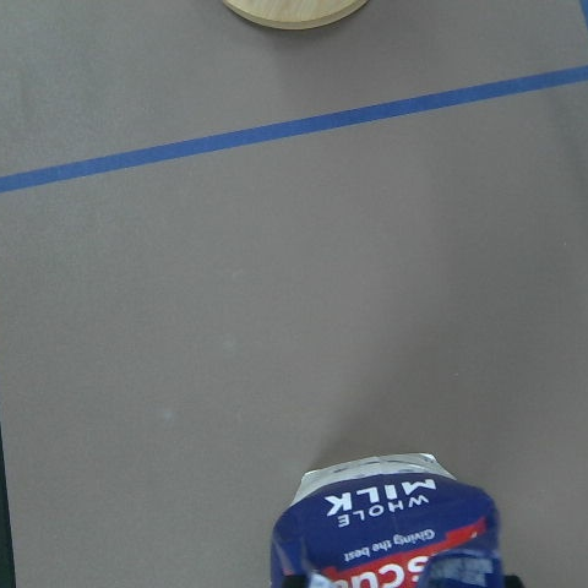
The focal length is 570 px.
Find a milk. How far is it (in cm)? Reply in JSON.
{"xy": [385, 528], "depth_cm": 18.0}
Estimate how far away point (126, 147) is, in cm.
34.6
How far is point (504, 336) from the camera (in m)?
0.33
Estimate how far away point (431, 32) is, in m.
0.36
